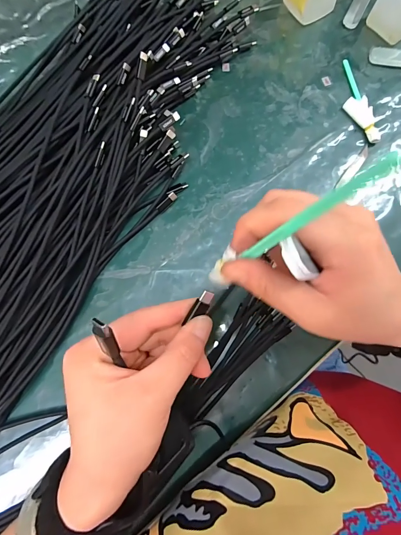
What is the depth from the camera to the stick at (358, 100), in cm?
35.9
